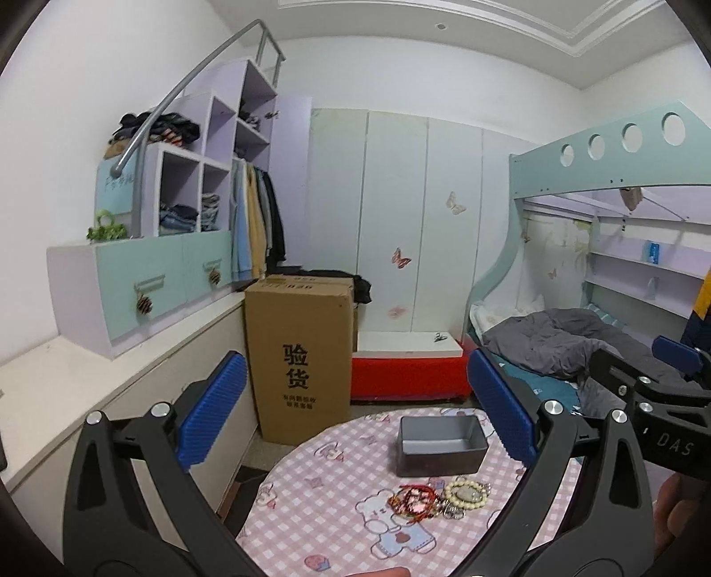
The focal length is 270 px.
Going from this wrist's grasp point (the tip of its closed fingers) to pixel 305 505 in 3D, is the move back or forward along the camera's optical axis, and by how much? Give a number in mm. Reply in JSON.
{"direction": "forward", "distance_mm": 156}

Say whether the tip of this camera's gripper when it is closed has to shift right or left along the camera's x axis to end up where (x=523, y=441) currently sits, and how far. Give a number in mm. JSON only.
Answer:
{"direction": "right", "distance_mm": 49}

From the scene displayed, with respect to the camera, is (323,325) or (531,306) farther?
(531,306)

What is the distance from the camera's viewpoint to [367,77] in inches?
59.51

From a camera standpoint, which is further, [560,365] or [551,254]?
[551,254]

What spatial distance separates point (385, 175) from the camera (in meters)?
1.632

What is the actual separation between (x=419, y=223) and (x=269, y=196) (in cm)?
91.8

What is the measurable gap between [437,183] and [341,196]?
61.6cm

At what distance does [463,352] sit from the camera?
5.023ft

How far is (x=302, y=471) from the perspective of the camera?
0.358 meters

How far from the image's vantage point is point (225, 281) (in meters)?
1.086

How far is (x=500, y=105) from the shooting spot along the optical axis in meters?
1.521

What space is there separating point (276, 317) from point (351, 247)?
79.7 centimetres

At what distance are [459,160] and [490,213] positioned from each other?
40.7cm

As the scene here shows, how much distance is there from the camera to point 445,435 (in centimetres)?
43.0

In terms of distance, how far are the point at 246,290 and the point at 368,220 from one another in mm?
918

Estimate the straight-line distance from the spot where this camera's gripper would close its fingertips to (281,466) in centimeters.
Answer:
38.9

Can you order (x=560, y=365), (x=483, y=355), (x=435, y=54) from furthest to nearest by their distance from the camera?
1. (x=435, y=54)
2. (x=560, y=365)
3. (x=483, y=355)

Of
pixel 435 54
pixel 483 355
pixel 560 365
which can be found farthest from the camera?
pixel 435 54

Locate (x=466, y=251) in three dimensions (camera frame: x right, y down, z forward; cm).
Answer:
(71.7, -15.0, 170.7)

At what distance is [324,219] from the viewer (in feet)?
5.519

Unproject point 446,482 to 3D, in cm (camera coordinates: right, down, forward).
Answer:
(14.3, 33.7, 33.2)

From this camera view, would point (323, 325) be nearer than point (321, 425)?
Yes

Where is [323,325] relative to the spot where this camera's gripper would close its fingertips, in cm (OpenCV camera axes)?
(-13.4, 16.5, 92.5)

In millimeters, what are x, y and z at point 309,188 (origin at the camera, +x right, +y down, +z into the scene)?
(-304, -538, 1647)

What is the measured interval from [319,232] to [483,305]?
1.189 metres

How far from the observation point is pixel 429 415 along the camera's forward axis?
51.9 cm
